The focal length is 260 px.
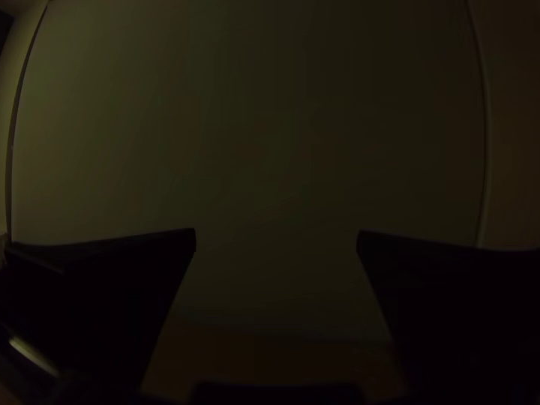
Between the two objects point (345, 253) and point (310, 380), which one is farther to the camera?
point (345, 253)

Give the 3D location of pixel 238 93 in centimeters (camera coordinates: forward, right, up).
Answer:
(58.1, -7.7, 26.2)

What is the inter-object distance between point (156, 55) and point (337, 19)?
51.6cm

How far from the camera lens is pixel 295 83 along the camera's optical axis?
0.562m

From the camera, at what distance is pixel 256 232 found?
612 mm

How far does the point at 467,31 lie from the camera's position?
0.474 meters

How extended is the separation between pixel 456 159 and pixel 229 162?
58.7cm

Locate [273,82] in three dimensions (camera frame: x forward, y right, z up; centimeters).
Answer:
(56.8, 0.7, 28.4)

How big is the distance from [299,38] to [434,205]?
546 mm

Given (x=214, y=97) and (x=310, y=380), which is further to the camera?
(x=214, y=97)

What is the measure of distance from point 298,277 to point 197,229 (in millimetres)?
276

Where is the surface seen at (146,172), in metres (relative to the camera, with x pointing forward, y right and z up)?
(0.635, -0.332, 0.072)

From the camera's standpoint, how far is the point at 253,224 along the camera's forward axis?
0.611m

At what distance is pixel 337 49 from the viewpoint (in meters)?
0.538

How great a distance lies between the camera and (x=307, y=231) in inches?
23.56

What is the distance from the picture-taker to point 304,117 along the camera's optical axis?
570 millimetres

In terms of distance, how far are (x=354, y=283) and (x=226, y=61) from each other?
0.646m

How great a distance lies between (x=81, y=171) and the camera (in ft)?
2.174

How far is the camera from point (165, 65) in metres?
0.597

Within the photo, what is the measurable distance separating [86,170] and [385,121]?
87.0 centimetres
